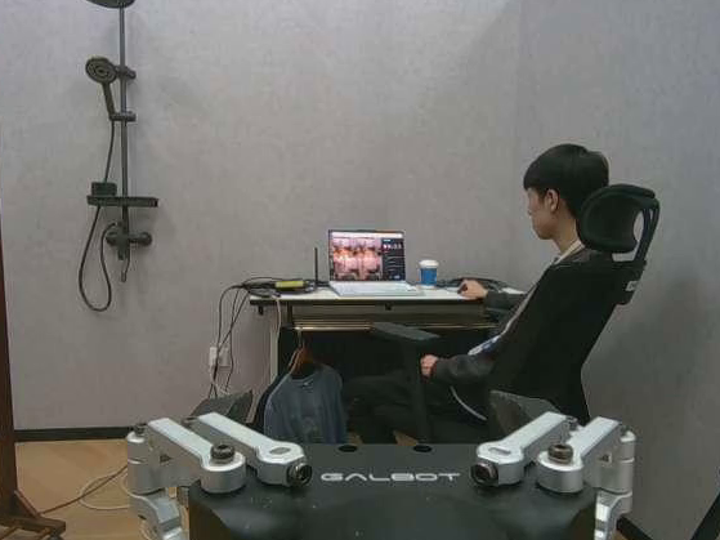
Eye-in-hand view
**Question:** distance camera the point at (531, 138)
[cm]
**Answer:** About 196.6 cm.

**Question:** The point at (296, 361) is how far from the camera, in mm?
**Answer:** 1571 mm from the camera.

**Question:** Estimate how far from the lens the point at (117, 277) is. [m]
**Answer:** 1.835 m.

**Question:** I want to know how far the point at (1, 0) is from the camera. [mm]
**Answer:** Maybe 1695 mm.

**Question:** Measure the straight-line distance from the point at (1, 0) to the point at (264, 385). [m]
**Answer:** It comes to 1.856 m.

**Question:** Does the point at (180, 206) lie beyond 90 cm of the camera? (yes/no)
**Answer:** yes

